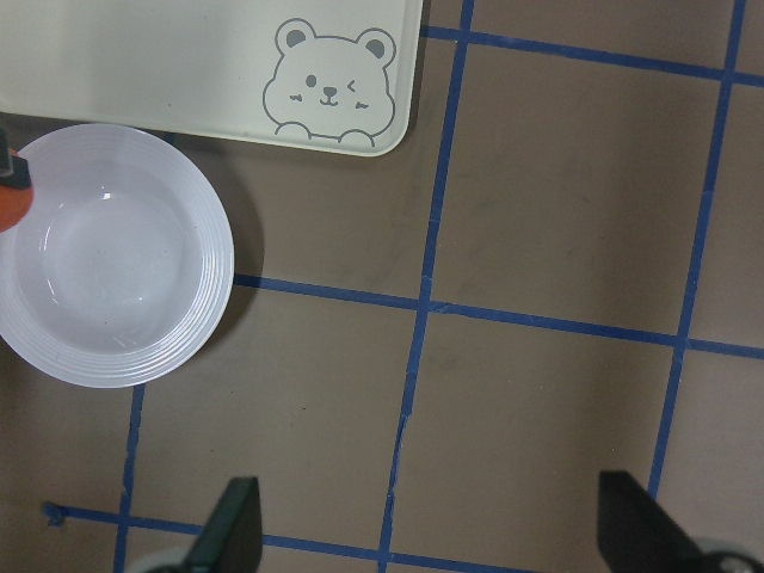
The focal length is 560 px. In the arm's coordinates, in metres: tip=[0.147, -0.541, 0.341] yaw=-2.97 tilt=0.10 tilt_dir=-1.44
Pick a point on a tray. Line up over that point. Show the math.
Tray: at (314, 74)
Where the gripper would land: (398, 345)
Gap right in the picture ≈ -0.068 m
Gap up in the picture ≈ 0.240 m
Picture right, in the arm's axes = (cos(yaw), sin(yaw)) = (cos(-2.97), sin(-2.97)) = (-0.985, -0.171)
Picture up, in the arm's axes = (-sin(yaw), cos(yaw)) = (0.171, -0.985)
Move = gap right × picture right + gap up × picture up = -0.068 × (-0.985, -0.171) + 0.240 × (0.171, -0.985) = (0.108, -0.225) m
New position = tip + move = (0.147, -0.541) + (0.108, -0.225) = (0.255, -0.766) m
Length of the move = √(0.108² + (-0.225)²) = 0.250 m
Lined up before the move (within 0.02 m)? 0.250 ≥ 0.02, so no
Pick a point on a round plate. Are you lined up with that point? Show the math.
Round plate: at (117, 259)
Where the gripper would land: (398, 345)
Gap right in the picture ≈ -0.248 m
Gap up in the picture ≈ 0.085 m
Picture right, in the arm's axes = (cos(yaw), sin(yaw)) = (cos(-2.97), sin(-2.97)) = (-0.985, -0.171)
Picture up, in the arm's axes = (-sin(yaw), cos(yaw)) = (0.171, -0.985)
Move = gap right × picture right + gap up × picture up = -0.248 × (-0.985, -0.171) + 0.085 × (0.171, -0.985) = (0.259, -0.041) m
New position = tip + move = (0.147, -0.541) + (0.259, -0.041) = (0.406, -0.582) m
Length of the move = √(0.259² + (-0.041)²) = 0.262 m
Lined up (within 0.02 m)? 0.262 ≥ 0.02, so no
